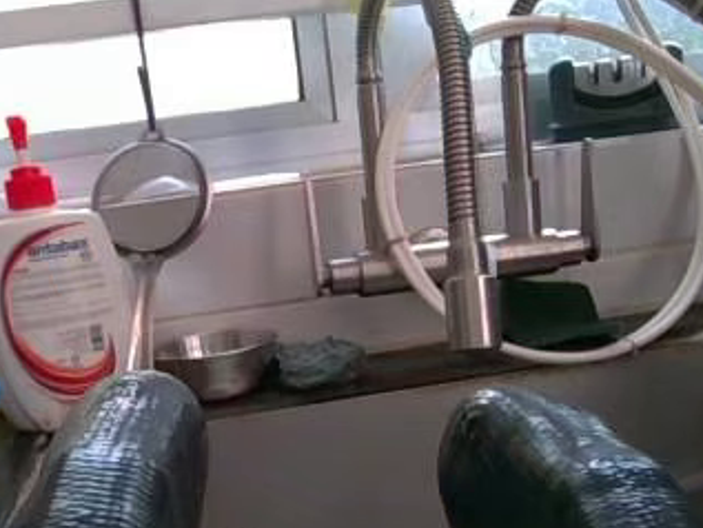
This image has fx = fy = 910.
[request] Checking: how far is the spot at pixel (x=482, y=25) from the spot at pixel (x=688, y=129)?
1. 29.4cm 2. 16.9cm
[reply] 2
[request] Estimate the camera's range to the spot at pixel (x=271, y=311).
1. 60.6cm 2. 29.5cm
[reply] 1
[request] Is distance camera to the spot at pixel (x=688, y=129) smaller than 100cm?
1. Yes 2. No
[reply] 1
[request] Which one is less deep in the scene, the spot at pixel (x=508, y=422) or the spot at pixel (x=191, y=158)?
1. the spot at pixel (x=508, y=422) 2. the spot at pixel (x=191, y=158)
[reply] 1
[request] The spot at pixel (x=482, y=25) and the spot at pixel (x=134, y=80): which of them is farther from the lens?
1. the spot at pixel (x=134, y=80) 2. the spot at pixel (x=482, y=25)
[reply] 1
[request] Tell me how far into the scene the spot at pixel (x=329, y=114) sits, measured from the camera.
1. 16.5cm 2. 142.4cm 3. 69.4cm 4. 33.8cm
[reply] 3
